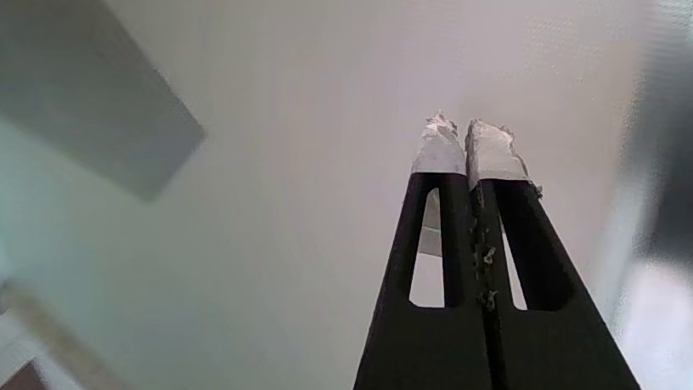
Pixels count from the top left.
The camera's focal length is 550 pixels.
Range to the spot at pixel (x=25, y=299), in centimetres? About 58.0 cm
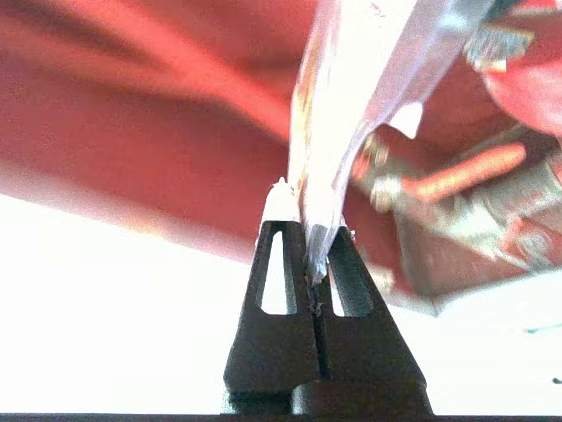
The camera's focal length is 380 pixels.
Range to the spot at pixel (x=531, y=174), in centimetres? About 31.0 cm
